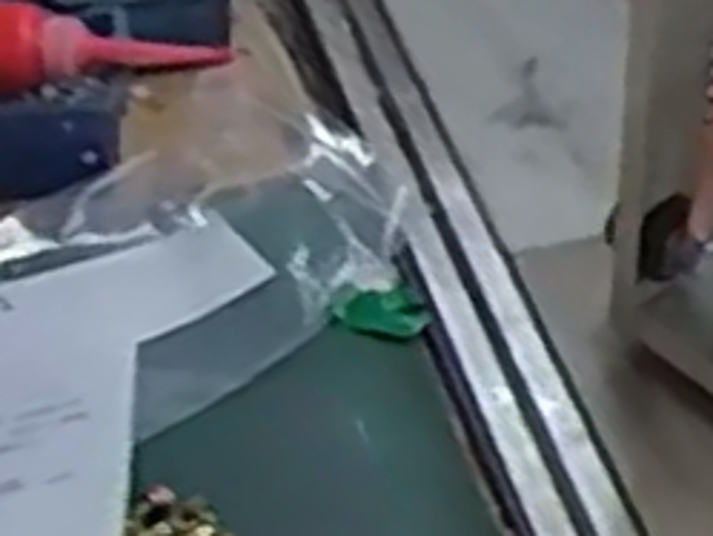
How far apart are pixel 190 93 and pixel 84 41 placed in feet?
0.22

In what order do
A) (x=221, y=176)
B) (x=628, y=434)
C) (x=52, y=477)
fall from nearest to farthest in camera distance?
(x=52, y=477) < (x=628, y=434) < (x=221, y=176)

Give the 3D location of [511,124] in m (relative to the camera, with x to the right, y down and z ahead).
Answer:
(0.085, -0.079, 0.985)

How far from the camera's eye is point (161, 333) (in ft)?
2.62

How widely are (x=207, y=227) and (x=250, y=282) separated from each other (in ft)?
0.13

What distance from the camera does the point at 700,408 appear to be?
2.480 ft

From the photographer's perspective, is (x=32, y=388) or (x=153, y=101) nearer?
(x=32, y=388)

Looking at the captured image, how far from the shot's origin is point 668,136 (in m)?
0.76

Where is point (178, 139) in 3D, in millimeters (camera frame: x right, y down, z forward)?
(-87, -64, 901)

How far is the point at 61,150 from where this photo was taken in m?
0.87

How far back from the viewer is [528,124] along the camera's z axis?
979 mm

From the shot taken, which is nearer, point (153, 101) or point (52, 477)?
point (52, 477)

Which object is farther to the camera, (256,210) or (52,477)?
(256,210)

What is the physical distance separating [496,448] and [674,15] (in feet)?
0.65

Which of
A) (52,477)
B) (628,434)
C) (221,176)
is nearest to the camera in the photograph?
(52,477)

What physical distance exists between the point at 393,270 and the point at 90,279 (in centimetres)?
14.3

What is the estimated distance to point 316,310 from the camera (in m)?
0.80

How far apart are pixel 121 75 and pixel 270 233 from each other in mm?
119

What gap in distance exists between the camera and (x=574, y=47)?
102.1 centimetres

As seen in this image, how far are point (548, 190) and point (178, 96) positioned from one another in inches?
8.04

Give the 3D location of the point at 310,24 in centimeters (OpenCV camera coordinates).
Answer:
(-2.6, -14.0, 104.0)

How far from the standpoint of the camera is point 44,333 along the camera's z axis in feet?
2.60

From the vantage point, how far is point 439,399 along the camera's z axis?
0.78m
